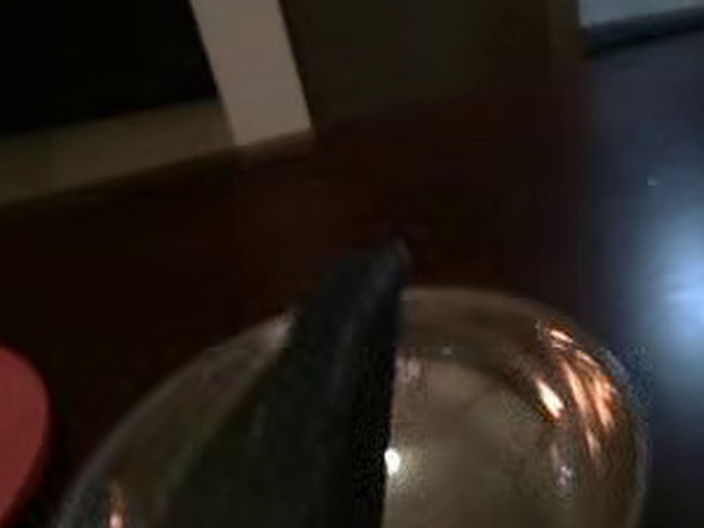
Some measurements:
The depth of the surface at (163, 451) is 37.5 cm.
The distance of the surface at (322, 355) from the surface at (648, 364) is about 32.6 cm.
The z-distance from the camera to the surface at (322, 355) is 8.6 cm.
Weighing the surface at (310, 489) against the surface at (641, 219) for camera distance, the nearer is the surface at (310, 489).
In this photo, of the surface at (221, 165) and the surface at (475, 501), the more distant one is the surface at (221, 165).
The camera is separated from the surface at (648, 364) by 38.6 cm.
